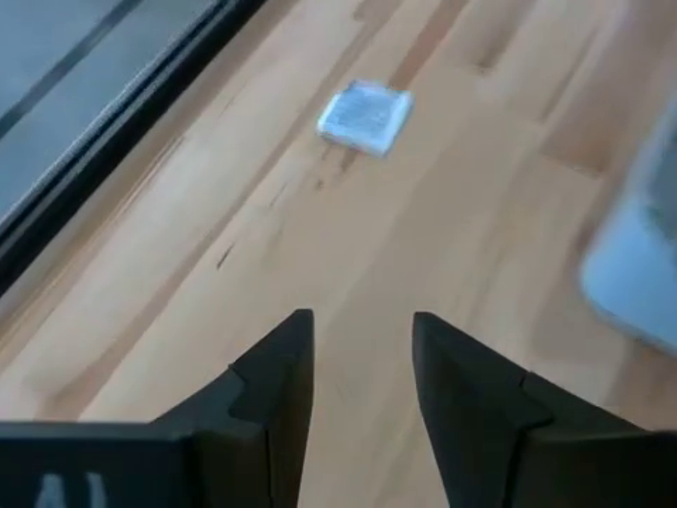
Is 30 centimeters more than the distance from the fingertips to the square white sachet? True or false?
True
